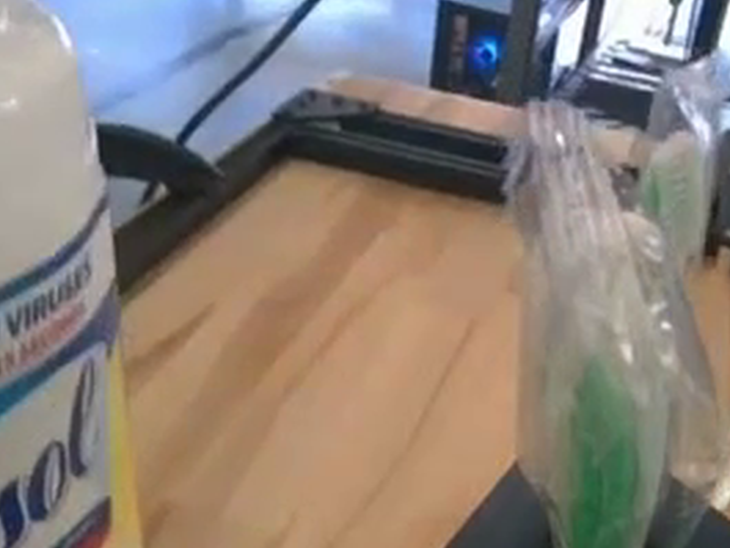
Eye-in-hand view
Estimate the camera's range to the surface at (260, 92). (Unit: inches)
roughly 118.6 in

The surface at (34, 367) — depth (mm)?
roughly 171 mm

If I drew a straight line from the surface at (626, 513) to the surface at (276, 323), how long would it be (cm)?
roughly 40.4 cm

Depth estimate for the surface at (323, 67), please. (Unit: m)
roughly 3.243 m

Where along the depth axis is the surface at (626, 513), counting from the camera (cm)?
roughly 7.3 cm

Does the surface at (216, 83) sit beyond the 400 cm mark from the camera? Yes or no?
no

